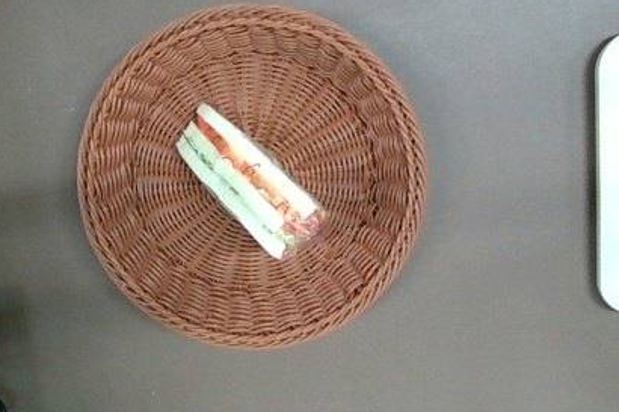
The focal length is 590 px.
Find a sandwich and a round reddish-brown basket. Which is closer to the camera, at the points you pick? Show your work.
Sandwich: at (248, 181), depth ≈ 45.0 cm
Round reddish-brown basket: at (138, 110), depth ≈ 51.0 cm
Comparison: 45.0 < 51.0
Closer to the camera: sandwich
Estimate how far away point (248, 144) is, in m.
0.464
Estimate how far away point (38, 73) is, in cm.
52.8
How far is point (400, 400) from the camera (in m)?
0.589
